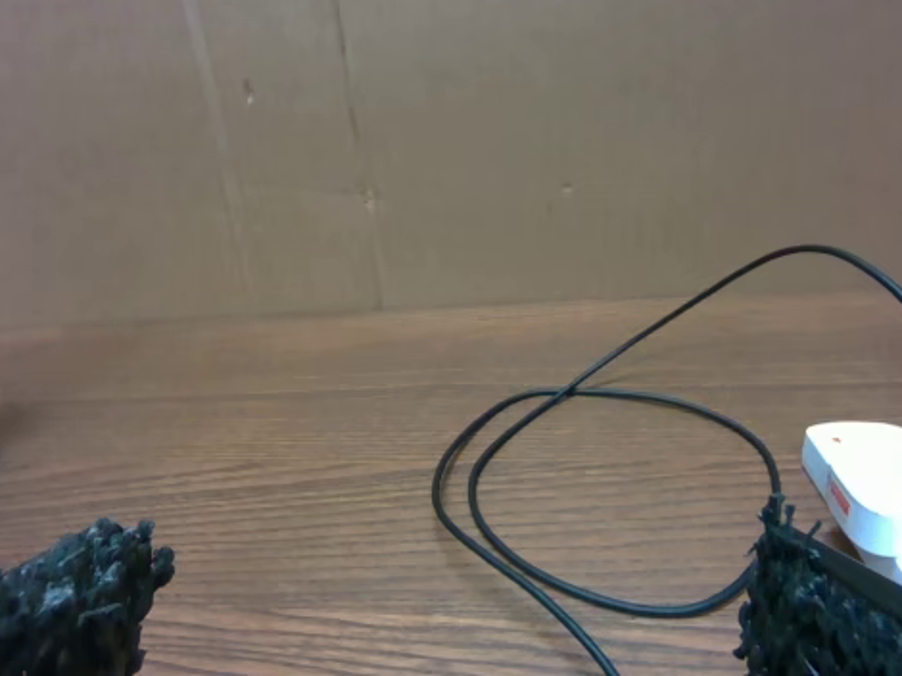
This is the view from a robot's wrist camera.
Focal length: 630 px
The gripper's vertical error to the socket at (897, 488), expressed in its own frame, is 4.2 inches down.
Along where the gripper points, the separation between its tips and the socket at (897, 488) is 5.8 inches.
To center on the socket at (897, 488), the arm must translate right.
